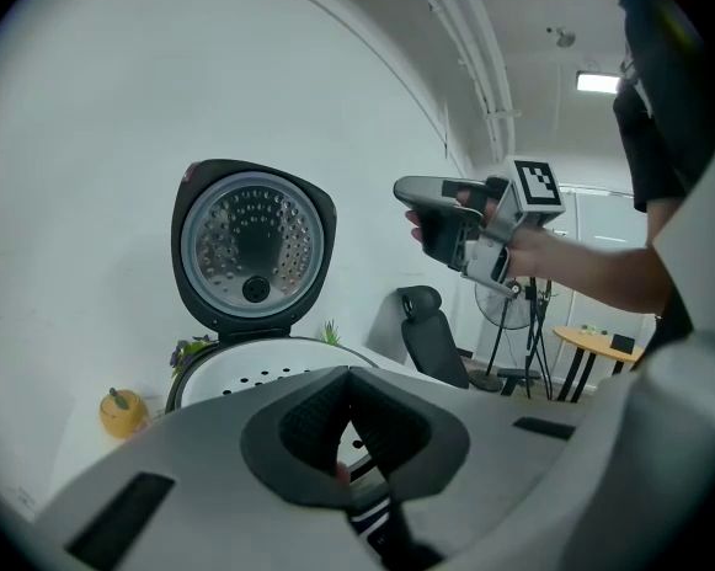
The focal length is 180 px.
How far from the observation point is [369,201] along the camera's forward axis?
0.666 m

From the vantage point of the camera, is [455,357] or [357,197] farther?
[455,357]

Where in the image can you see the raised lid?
(255,249)

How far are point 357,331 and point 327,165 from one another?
1.993ft

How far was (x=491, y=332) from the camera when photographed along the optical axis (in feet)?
7.233

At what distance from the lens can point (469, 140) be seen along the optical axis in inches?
76.06

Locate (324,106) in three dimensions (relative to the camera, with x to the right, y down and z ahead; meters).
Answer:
(-0.098, -0.564, 0.435)

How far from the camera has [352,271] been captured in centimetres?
65.8

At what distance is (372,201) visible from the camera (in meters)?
0.679

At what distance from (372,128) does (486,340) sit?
9.016ft

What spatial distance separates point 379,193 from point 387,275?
13.83 inches

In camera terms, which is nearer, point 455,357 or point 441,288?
point 455,357

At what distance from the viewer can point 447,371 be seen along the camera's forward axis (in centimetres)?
80.2

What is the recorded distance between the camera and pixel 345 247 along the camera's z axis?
614 mm

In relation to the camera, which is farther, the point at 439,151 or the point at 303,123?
the point at 439,151

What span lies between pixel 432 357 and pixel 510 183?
2.535ft

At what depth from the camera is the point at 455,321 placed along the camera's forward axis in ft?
7.253

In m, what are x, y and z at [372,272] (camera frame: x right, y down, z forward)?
(0.059, -0.052, 0.743)
